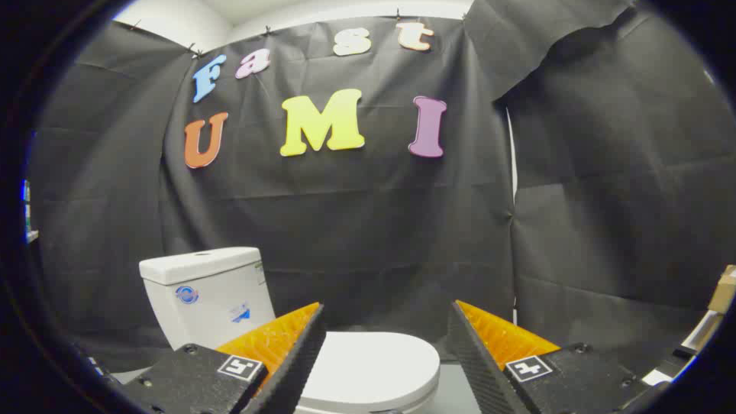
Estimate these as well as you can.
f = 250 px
- Checking: how far is the tank located at (206, 295) from the spot at (242, 127), in cm?
- My estimate is 98.5 cm.
- the spot at (449, 377) or the tank located at (206, 295) nearer to camera
- That would be the tank located at (206, 295).
- how far away is the spot at (452, 201) from the camera in this shot
Measure in cm.
- Somewhere near 100.4 cm.
- How do the spot at (533, 233) and the spot at (242, 127) compare, which is closer to the camera?
- The nearer one is the spot at (533, 233).
- Estimate the distance that separates the spot at (533, 233) and the spot at (452, 201). Measure in cm.
- The distance is about 38.3 cm.
- Depth reading at the spot at (217, 108), in cm?
- Close to 107.9 cm.
